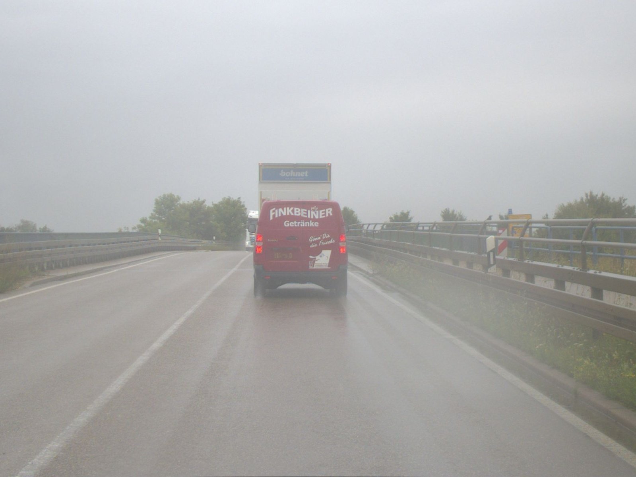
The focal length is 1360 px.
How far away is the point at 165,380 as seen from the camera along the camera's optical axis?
12.8m

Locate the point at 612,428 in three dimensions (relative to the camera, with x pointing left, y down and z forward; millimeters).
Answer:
(-2298, 1473, 10679)

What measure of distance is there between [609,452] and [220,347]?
7922 mm

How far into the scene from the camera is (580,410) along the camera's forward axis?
37.6ft

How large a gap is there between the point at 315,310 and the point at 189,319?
304cm

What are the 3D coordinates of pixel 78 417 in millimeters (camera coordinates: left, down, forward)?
(1809, 1346, 10281)

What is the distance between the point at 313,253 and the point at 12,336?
30.5 ft

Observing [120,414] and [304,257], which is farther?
[304,257]

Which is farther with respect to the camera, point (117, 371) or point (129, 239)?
point (129, 239)

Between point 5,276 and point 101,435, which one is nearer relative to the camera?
point 101,435

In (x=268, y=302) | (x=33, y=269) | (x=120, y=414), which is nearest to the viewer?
(x=120, y=414)

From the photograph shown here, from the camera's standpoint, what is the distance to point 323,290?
25.8 meters

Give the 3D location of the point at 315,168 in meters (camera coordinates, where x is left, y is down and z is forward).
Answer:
(0.10, -2.39, 46.96)

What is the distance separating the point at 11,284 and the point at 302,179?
20.4 metres

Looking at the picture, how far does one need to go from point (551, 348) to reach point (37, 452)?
645 cm

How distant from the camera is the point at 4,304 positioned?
929 inches

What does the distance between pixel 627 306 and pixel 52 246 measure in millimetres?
24569

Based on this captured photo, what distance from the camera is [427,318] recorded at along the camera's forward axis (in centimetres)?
2078

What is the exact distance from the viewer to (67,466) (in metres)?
8.30

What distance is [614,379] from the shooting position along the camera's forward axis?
434 inches

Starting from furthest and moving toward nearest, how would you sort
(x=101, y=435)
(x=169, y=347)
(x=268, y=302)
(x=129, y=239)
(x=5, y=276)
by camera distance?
(x=129, y=239) > (x=5, y=276) > (x=268, y=302) > (x=169, y=347) > (x=101, y=435)

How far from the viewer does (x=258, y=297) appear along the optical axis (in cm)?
2588

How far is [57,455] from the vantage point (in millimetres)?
8638
